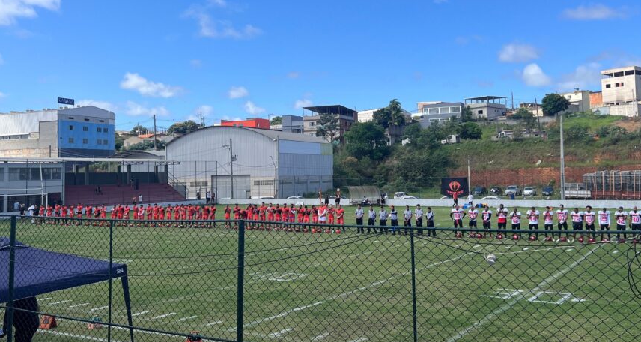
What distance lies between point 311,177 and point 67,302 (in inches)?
1957

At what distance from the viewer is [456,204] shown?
28.5 m

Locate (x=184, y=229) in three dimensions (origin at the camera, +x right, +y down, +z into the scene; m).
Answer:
(-6.64, 2.85, 28.22)

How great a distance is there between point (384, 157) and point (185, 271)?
2379 inches

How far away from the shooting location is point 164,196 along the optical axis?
54.4 m

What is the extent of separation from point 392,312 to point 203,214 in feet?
79.0

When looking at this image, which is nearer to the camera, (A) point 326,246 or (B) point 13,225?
(B) point 13,225

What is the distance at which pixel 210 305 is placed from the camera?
11.4 meters

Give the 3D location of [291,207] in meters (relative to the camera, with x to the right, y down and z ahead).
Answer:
(-1.51, 1.92, 30.13)

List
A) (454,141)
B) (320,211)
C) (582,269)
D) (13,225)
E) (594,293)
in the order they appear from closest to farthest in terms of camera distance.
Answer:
(13,225) → (594,293) → (582,269) → (320,211) → (454,141)

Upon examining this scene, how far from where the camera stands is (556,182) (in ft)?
184

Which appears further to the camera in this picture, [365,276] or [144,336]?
[365,276]

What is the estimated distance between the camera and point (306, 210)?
2870 centimetres

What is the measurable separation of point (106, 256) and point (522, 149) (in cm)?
5846

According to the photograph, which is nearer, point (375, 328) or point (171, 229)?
point (375, 328)

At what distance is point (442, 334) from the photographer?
8.98 metres

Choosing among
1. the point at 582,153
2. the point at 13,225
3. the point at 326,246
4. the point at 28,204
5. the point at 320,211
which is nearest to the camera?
the point at 13,225

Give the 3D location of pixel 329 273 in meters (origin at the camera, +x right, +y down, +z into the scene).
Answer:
(0.22, 2.53, 14.07)

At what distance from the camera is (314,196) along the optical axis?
58523 mm

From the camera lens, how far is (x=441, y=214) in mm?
35994

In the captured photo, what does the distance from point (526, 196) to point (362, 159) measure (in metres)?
27.3

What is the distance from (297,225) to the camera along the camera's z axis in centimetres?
511

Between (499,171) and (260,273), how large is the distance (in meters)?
50.9
